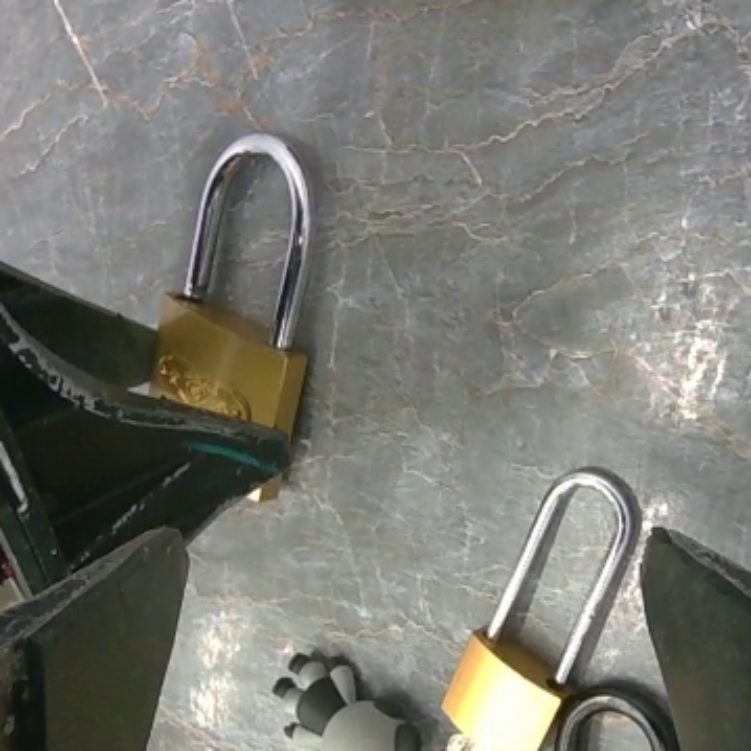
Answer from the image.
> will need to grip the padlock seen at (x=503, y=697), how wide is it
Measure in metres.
0.025
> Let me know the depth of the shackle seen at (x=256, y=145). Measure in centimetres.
26.1
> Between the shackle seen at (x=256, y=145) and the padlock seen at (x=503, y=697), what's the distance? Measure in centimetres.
18.4
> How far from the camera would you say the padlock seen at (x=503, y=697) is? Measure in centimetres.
21.0
